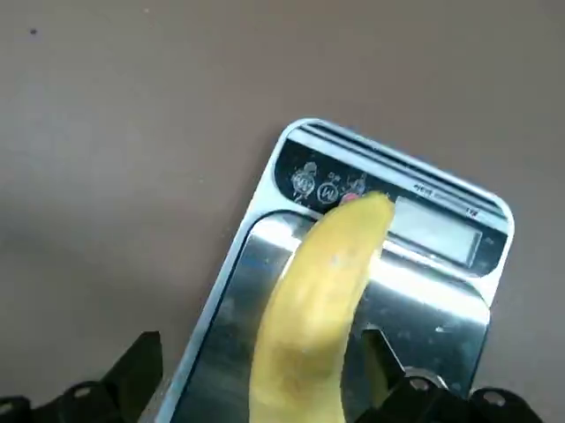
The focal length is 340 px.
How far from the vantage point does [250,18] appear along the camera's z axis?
0.224 meters

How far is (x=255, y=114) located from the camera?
0.217 m

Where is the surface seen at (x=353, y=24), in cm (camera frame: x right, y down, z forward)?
(4.7, -12.7, 22.7)

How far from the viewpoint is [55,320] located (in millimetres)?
196

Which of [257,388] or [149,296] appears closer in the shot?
[257,388]

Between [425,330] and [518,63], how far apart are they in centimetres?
19.1

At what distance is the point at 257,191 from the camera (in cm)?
19.2

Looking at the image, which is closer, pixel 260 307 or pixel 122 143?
pixel 260 307

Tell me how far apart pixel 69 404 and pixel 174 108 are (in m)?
0.170

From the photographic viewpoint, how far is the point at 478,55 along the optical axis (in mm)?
230

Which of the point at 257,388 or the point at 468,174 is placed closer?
the point at 257,388

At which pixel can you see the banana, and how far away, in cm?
(320, 304), 14.8 cm

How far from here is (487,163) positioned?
0.727 ft

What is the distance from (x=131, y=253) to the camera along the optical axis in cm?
20.3

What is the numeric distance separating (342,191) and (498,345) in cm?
13.8

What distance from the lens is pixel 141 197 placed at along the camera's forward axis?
207 mm

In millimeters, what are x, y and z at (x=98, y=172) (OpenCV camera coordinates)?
(-113, -25, 207)

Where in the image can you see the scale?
(375, 263)

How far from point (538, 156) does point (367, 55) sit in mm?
132
